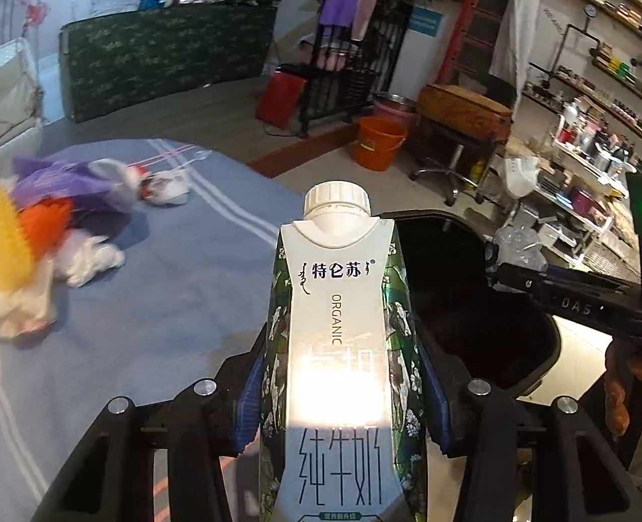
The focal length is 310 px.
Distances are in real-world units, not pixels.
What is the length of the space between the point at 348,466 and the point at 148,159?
43.6 cm

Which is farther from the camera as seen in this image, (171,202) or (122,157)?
(122,157)

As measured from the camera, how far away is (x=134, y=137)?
4.700 ft

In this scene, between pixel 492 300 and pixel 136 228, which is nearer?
pixel 136 228

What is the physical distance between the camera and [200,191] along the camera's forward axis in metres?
0.34

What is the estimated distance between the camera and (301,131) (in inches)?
64.32

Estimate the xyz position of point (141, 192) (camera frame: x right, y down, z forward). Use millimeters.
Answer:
(-210, -76, 309)

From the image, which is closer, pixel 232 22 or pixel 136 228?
pixel 136 228

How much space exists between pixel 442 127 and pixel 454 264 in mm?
1341

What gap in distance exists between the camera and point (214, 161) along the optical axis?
0.38 m

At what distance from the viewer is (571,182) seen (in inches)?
47.98

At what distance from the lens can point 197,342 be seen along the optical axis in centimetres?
19.8

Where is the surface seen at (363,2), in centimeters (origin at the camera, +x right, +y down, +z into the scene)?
(19.7, -139.0, 123.0)

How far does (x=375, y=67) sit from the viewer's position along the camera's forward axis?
2047mm

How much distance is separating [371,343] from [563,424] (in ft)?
0.19

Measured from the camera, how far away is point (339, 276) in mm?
93

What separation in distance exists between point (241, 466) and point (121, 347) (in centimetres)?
11.7

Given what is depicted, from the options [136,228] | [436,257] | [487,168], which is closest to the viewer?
[136,228]

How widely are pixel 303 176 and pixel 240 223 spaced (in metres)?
1.38

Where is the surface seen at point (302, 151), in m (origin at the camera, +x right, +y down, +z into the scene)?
(-0.110, -0.604, 1.653)

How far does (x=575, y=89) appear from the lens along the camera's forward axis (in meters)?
1.24

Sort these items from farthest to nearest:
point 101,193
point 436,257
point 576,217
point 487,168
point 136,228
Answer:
point 487,168 → point 576,217 → point 436,257 → point 136,228 → point 101,193

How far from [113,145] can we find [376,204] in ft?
4.29
